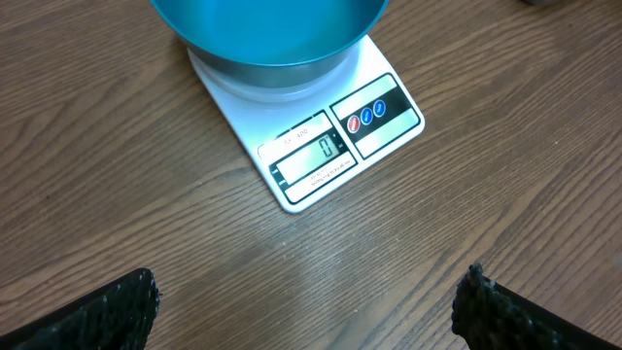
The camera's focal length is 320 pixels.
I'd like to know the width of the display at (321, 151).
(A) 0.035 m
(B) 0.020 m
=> (B) 0.020 m
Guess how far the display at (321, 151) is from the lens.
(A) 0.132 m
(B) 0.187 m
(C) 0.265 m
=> (C) 0.265 m
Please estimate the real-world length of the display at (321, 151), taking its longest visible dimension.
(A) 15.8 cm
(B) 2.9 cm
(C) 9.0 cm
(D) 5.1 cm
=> (D) 5.1 cm
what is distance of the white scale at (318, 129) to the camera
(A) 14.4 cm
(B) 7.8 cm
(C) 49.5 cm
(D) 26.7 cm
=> (D) 26.7 cm
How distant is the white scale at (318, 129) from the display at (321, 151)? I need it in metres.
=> 0.018 m
